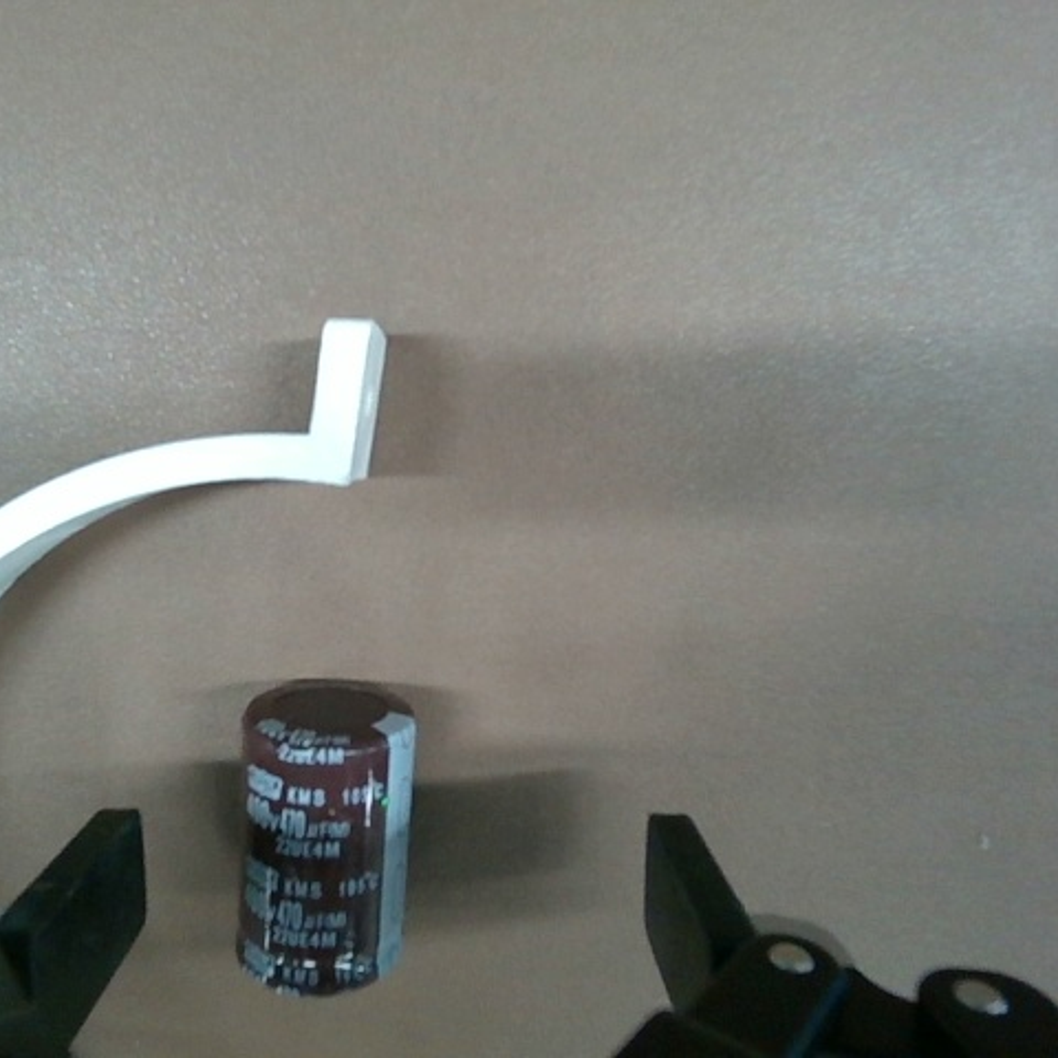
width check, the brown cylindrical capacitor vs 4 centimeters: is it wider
No
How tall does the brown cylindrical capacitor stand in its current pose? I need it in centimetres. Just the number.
2.9
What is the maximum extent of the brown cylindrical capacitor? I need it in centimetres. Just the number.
5.2
